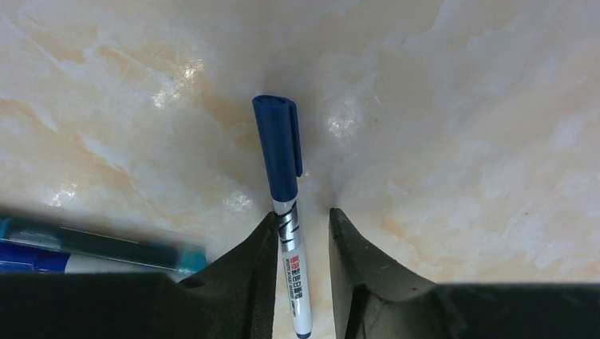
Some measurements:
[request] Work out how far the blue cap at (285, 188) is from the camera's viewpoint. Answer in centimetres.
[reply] 13.5cm
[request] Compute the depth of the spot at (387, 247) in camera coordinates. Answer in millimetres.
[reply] 170mm
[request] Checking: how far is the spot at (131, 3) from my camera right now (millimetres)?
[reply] 102mm
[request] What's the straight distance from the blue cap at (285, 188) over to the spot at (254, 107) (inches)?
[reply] 1.4in
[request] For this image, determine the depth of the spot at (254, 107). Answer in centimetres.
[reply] 11.8cm
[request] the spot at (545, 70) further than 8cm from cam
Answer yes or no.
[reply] yes
